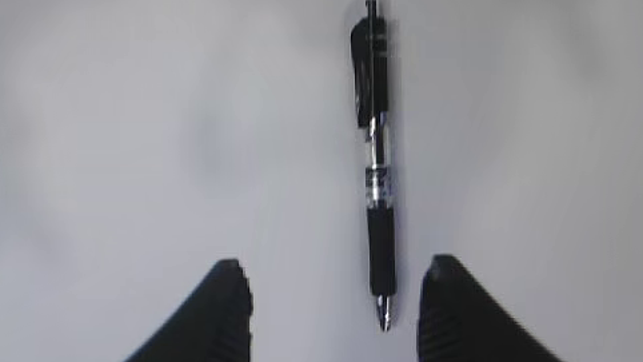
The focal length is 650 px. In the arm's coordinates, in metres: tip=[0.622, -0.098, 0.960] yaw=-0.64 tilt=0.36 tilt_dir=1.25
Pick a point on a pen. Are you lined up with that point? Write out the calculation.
Pen: pixel (370, 31)
Spot straight below the gripper: (367, 163)
Gap right in the picture ~ 0.001 m
Gap up in the picture ~ 0.058 m
Picture right, in the arm's axes = (cos(yaw), sin(yaw)) = (cos(-0.64), sin(-0.64)) = (0.802, -0.597)
Picture up, in the arm's axes = (-sin(yaw), cos(yaw)) = (0.597, 0.802)
Move = gap right * picture right + gap up * picture up = 0.001 * (0.802, -0.597) + 0.058 * (0.597, 0.802) = (0.035, 0.046) m
Target = tip + move = (0.622, -0.098) + (0.035, 0.046) = (0.657, -0.052) m
Length of the move = sqrt(0.035**2 + 0.046**2) = 0.058 m
Lined up (within 0.02 m)? 0.058 >= 0.02, so no
